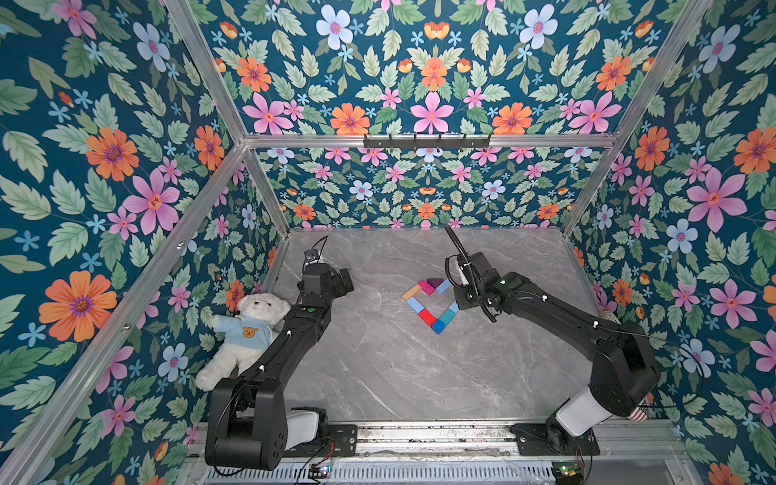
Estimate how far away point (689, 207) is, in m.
0.728
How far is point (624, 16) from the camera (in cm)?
71.4
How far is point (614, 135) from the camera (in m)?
0.931
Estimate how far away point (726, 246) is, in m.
0.642
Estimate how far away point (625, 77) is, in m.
0.824
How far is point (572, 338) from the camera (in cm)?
50.8
